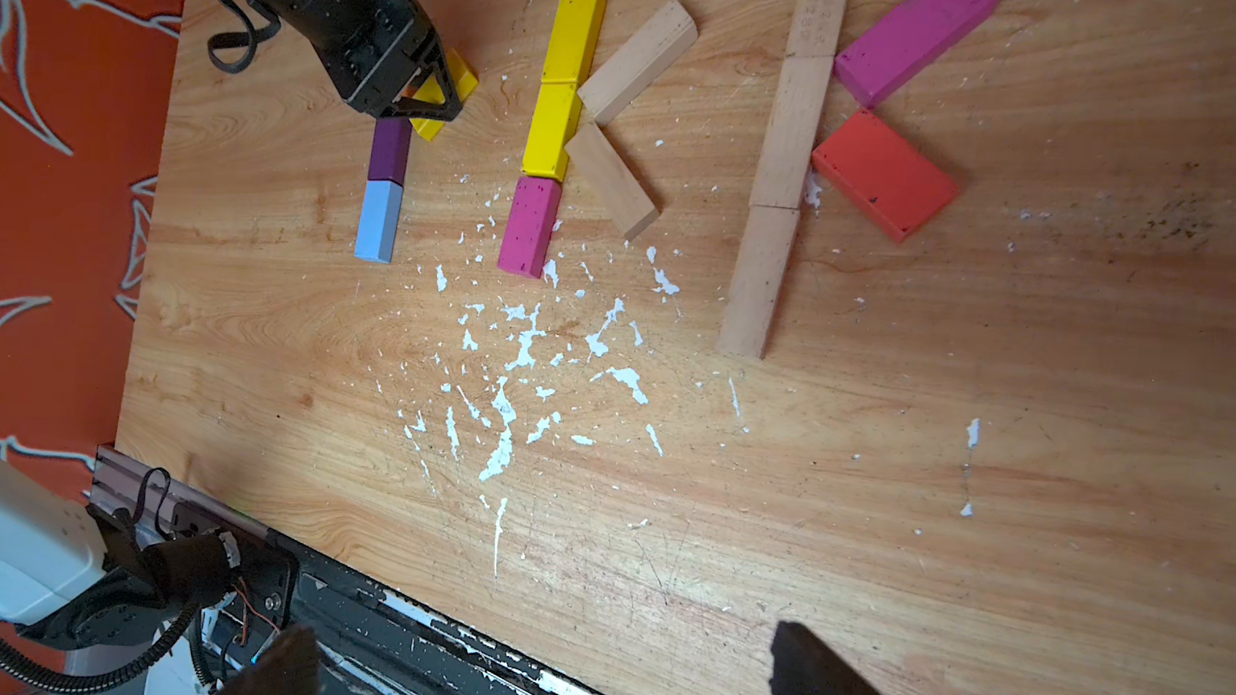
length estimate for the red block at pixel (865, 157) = 6.1 centimeters
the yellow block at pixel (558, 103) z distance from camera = 32.8 centimeters
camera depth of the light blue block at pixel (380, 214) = 39.9 centimeters
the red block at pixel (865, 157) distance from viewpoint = 24.2 centimeters
